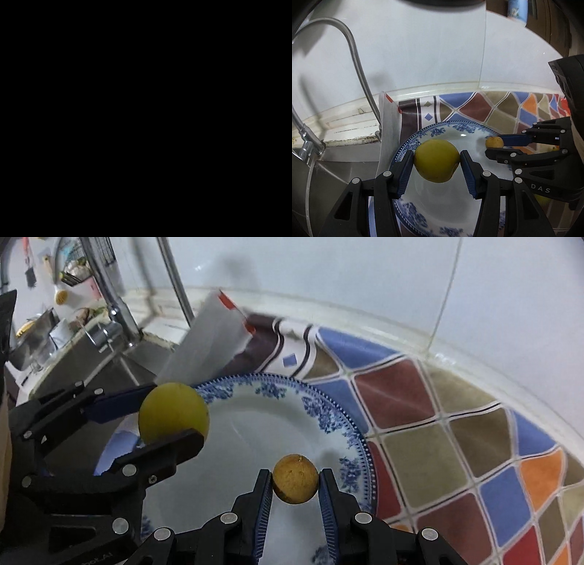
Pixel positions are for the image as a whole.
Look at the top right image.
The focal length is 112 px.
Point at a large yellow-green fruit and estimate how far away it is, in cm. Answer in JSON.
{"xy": [436, 160], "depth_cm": 9.8}
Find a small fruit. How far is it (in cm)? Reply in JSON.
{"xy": [494, 142], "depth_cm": 15.0}
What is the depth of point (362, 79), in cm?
11.2
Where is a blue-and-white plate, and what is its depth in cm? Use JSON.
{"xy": [438, 131], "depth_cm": 20.9}
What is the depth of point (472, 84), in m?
0.253
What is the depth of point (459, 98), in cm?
23.7
